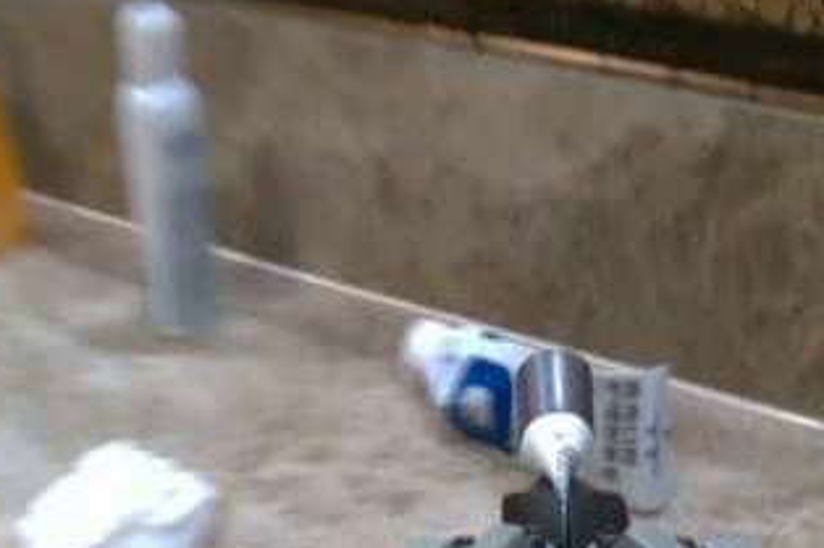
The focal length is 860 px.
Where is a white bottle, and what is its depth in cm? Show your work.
Position in the image: (161, 116)
Edge pixels: (126, 173), (207, 165)
Span in pixels = sqrt((207 - 126)^2 + (173 - 165)^2) = 81 px
Real span: about 4.2 cm
Depth = focal length * real span / span in pixels = 860 * 4.2 / 81 = 44.6 cm
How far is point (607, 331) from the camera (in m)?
0.47
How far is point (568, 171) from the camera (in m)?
0.45
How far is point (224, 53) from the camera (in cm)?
51.6
